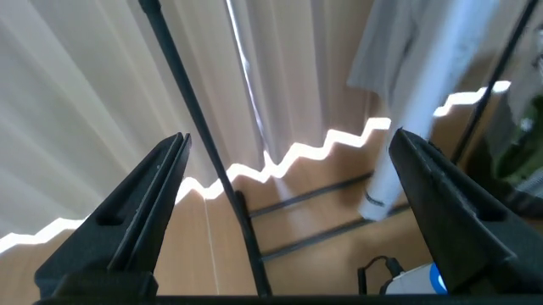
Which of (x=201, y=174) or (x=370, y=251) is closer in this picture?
(x=370, y=251)

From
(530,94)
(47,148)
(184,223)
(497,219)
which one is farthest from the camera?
(184,223)

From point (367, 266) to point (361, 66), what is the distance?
0.609m

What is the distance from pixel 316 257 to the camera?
2.825ft

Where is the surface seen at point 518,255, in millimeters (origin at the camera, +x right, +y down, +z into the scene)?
(79, 33, 87)

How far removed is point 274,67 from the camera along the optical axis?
2.743 ft

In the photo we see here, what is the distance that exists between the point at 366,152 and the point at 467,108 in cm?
47.4

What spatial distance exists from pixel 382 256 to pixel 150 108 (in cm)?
82.0

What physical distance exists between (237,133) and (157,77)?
0.336 meters

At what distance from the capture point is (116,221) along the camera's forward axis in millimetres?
103

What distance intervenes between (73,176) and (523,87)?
4.308ft

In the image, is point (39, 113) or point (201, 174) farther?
point (201, 174)

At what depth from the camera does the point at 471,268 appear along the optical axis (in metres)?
0.097

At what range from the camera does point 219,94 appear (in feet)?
2.843

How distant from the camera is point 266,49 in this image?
783 millimetres

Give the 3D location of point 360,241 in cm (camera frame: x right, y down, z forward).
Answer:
(28.9, 28.3, 87.1)

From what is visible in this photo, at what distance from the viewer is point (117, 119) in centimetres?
79.8

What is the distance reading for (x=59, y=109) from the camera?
75.2 cm

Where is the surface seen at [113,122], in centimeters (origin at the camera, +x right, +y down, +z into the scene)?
(-45.0, -8.7, 80.3)

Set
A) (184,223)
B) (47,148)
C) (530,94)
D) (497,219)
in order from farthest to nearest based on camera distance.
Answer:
(184,223) → (47,148) → (530,94) → (497,219)

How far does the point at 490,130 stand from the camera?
32.74 inches

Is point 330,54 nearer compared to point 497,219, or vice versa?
point 497,219

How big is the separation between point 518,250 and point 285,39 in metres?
0.790
